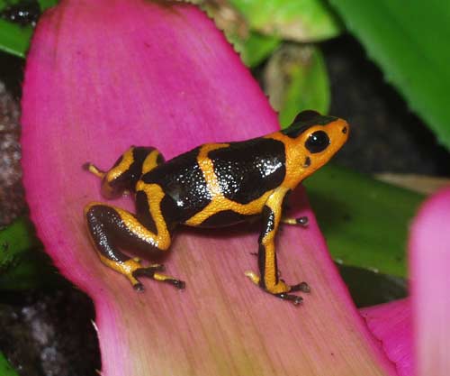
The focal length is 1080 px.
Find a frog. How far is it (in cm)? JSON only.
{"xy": [210, 197], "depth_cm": 7.3}
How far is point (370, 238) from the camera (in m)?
0.09
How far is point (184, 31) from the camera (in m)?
0.08
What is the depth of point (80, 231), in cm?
6.9
